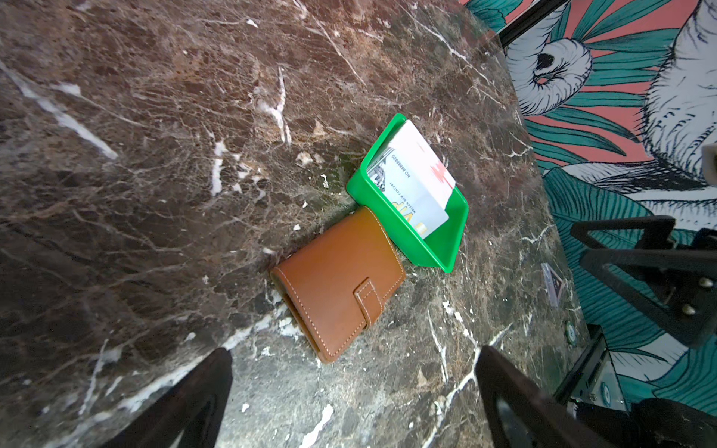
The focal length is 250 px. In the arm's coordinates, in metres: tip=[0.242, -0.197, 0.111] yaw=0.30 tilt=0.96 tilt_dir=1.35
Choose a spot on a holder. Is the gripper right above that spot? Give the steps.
Holder: pixel (341, 283)
Spot straight below the gripper: (261, 338)
Gap right in the image ≈ 0.050 m
Gap up in the image ≈ 0.035 m
Image right, in the arm's axes = (cos(yaw), sin(yaw)) = (cos(0.30), sin(0.30)) = (0.955, 0.296)
Image up, in the arm's axes = (-sin(yaw), cos(yaw)) = (-0.296, 0.955)
Move = gap right × image right + gap up × image up = 0.050 × (0.955, 0.296) + 0.035 × (-0.296, 0.955) = (0.037, 0.048) m
Goal = tip + move = (0.242, -0.197) + (0.037, 0.048) = (0.279, -0.149) m
Distance to move = √(0.037² + 0.048²) = 0.061 m
Lined up (within 0.02 m)? 0.061 ≥ 0.02, so no
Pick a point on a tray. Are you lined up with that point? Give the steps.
Tray: pixel (434, 252)
Spot straight below the gripper: (261, 338)
Gap right in the image ≈ 0.156 m
Gap up in the image ≈ 0.067 m
Image right, in the arm's axes = (cos(yaw), sin(yaw)) = (cos(0.30), sin(0.30)) = (0.955, 0.296)
Image up, in the arm's axes = (-sin(yaw), cos(yaw)) = (-0.296, 0.955)
Move = gap right × image right + gap up × image up = 0.156 × (0.955, 0.296) + 0.067 × (-0.296, 0.955) = (0.129, 0.110) m
Goal = tip + move = (0.242, -0.197) + (0.129, 0.110) = (0.371, -0.087) m
Distance to move = √(0.129² + 0.110²) = 0.170 m
Lined up (within 0.02 m)? 0.170 ≥ 0.02, so no
